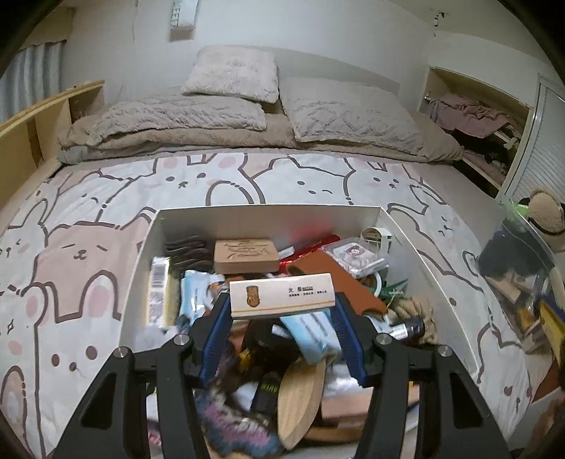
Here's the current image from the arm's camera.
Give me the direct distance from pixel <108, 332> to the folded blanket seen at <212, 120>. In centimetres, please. ~67.5 cm
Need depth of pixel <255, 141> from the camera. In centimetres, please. Pixel <255, 141> sits about 67.4 cm away.
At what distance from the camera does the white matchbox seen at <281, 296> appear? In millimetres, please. It's 107 mm away.
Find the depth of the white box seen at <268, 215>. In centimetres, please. That's 26.7 cm.
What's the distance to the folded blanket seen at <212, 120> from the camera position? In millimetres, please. Roughly 622 mm.
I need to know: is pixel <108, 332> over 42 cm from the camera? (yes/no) no
